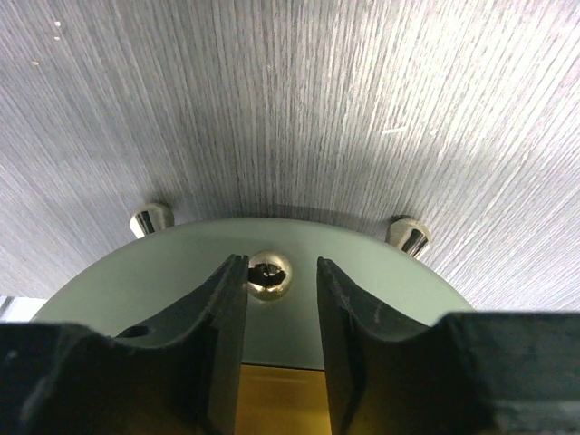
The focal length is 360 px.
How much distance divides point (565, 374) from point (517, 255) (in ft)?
0.783

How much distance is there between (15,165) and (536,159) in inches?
10.93

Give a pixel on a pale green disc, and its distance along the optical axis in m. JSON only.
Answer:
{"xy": [181, 272], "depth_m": 0.164}

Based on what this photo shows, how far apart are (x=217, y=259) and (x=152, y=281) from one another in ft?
0.102

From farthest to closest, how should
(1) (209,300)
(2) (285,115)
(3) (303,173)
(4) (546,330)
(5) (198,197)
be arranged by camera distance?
1. (5) (198,197)
2. (3) (303,173)
3. (2) (285,115)
4. (1) (209,300)
5. (4) (546,330)

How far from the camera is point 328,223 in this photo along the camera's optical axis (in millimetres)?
222

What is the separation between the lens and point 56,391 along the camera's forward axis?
31 mm

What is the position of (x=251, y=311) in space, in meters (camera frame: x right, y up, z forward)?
(-0.017, -0.040, 0.153)

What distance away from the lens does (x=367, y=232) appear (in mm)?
227

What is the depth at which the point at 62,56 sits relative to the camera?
5.74 inches

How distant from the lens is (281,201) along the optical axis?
0.210 metres

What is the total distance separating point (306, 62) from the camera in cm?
14.0

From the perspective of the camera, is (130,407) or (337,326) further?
(337,326)

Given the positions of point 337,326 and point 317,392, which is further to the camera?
point 317,392

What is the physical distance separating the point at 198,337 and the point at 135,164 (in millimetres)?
150

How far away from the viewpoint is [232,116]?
0.164 m

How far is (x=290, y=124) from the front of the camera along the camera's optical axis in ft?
0.541

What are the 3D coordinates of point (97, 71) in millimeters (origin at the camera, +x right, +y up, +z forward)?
(-82, 63, 150)

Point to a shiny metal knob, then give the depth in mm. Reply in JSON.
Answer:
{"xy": [270, 275], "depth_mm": 156}
